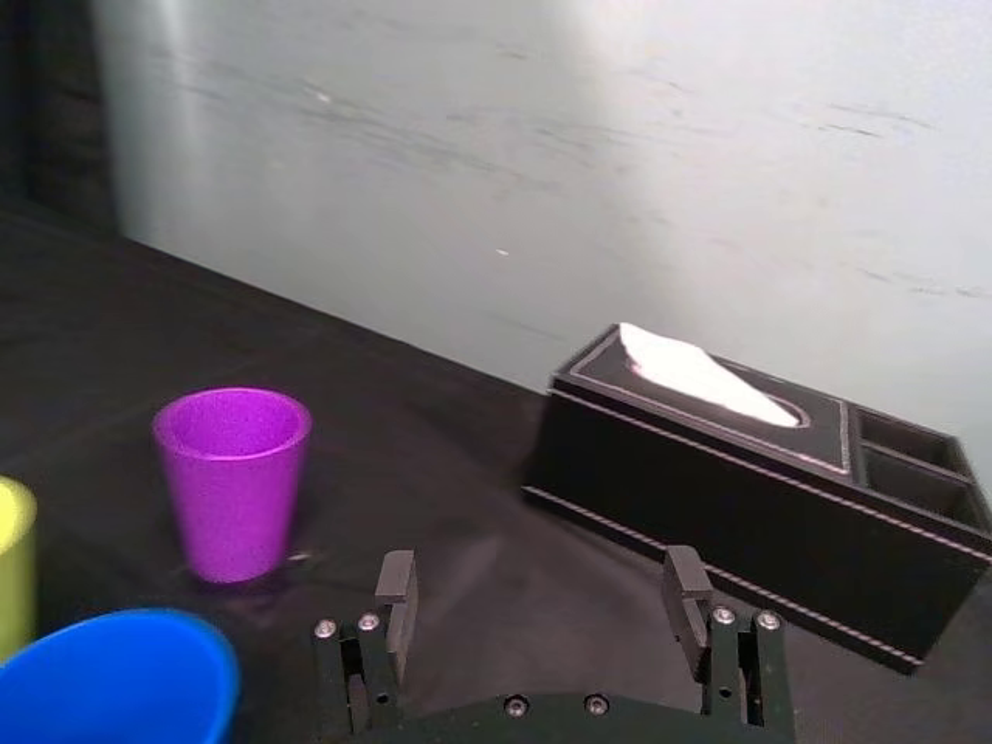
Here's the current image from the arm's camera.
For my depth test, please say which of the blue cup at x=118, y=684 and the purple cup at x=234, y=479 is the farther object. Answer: The purple cup
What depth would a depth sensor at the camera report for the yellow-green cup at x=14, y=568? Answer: 208 millimeters
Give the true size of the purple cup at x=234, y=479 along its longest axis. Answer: 97 millimeters
